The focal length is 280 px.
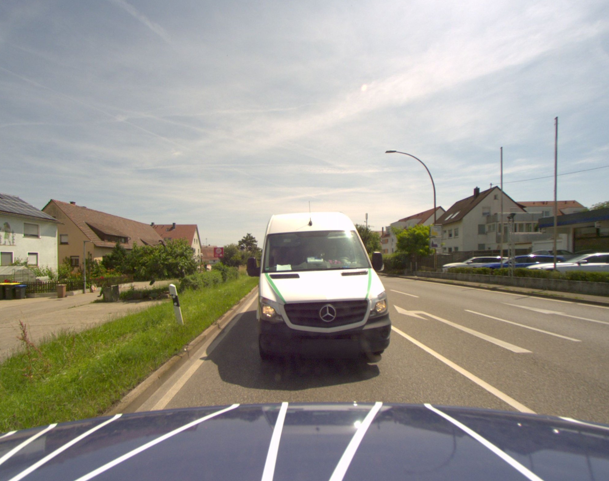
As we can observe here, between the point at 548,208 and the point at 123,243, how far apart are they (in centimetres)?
8226

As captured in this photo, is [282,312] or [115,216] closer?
[282,312]

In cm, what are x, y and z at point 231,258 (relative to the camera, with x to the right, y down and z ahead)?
(-1227, 306, 4520)

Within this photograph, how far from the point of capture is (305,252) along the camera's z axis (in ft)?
19.2

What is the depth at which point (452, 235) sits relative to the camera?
1863 inches

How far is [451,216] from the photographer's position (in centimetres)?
4754

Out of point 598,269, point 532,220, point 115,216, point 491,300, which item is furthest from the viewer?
point 115,216

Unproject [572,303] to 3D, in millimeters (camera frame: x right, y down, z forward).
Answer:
(8565, 2072, 9420)

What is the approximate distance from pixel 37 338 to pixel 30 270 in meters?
18.7

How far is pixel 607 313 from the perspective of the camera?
26.4ft

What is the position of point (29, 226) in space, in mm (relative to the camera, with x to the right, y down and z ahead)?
(-26414, -1295, 24891)

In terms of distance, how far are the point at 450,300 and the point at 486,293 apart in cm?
324

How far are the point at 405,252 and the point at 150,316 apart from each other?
24.7 metres

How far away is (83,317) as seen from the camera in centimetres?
1123

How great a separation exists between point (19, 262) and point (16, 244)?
223 cm

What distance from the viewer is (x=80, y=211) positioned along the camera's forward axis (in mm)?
37052

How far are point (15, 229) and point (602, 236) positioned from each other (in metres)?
47.3

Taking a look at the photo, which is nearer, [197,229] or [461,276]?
[461,276]

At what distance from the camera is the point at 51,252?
2700 cm

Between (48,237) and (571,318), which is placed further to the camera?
(48,237)

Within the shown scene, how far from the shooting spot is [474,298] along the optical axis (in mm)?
11169

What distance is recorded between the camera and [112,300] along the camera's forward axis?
1509 cm

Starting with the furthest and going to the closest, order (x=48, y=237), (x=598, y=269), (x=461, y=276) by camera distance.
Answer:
(x=48, y=237)
(x=461, y=276)
(x=598, y=269)
